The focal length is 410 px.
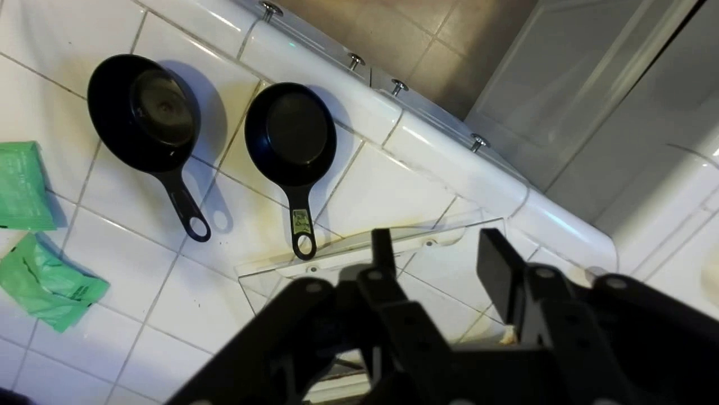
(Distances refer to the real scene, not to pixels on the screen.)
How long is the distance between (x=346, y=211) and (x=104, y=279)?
29.0cm

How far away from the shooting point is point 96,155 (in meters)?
0.411

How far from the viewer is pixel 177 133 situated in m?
0.400

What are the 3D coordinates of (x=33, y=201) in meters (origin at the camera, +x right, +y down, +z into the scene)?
(-0.329, -0.004, 0.413)

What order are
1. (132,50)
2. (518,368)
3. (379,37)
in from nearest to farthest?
(518,368)
(132,50)
(379,37)

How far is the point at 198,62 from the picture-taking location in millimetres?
375

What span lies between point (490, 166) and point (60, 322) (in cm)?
51.1

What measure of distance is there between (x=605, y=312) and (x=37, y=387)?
680 mm

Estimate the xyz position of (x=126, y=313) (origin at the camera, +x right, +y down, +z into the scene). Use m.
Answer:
(-0.279, 0.127, 0.488)

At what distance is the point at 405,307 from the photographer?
0.335ft

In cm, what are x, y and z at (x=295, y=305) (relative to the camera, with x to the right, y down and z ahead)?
(-1.8, 2.7, 11.0)

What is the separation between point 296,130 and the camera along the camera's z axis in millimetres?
395

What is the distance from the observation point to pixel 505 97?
1006 millimetres

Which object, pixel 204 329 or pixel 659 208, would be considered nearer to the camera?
pixel 659 208

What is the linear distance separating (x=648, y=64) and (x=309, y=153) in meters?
0.503

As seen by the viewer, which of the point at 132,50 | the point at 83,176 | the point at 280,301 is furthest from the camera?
the point at 83,176

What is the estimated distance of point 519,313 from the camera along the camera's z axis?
132 millimetres

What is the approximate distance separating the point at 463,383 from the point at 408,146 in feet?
1.121

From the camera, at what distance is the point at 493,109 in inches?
40.98

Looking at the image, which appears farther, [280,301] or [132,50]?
[132,50]

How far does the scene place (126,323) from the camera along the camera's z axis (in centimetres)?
49.4

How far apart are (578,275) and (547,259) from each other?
0.043 m

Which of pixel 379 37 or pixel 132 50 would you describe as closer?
pixel 132 50
